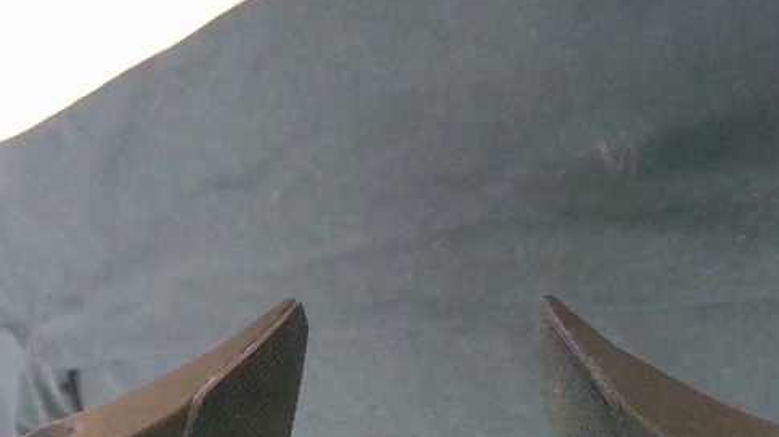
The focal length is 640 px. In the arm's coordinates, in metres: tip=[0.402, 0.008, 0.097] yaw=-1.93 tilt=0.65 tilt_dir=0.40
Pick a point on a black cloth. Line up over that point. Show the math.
Black cloth: pixel (553, 87)
Spot straight below the gripper: (527, 208)
Offset right in the image ≈ 0.006 m
Offset up in the image ≈ 0.040 m
Image right, in the arm's axes = (cos(yaw), sin(yaw)) = (cos(-1.93), sin(-1.93)) = (-0.352, -0.936)
Image up, in the arm's axes = (-sin(yaw), cos(yaw)) = (0.936, -0.352)
Move = offset right × image right + offset up × image up = 0.006 × (-0.352, -0.936) + 0.040 × (0.936, -0.352) = (0.035, -0.020) m
Target = tip + move = (0.402, 0.008) + (0.035, -0.020) = (0.437, -0.012) m
Distance to move = √(0.035² + (-0.020)²) = 0.040 m
Lined up before the move (within 0.02 m)? 0.040 ≥ 0.02, so no
